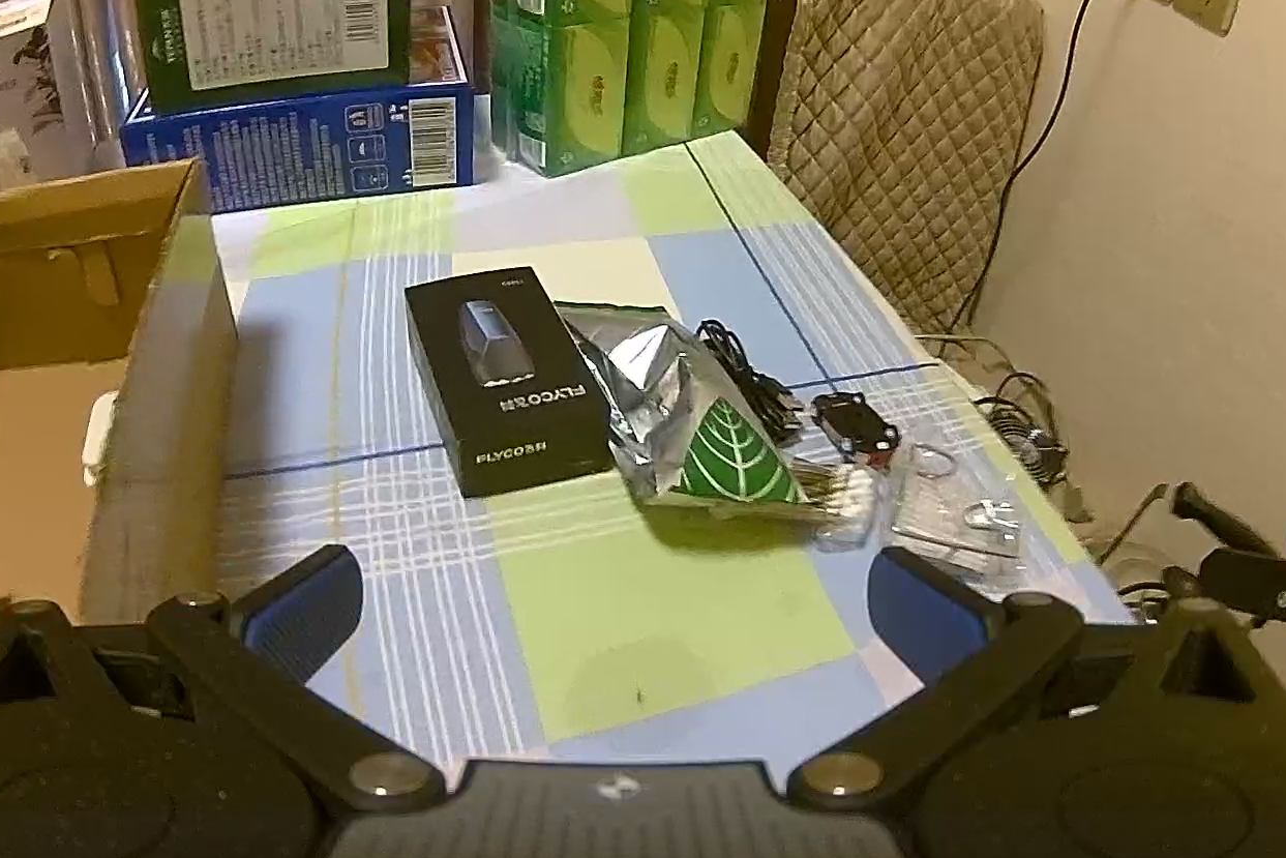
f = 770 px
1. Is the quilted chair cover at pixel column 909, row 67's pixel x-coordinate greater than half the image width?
Yes.
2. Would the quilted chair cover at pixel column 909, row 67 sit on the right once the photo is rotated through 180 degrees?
No.
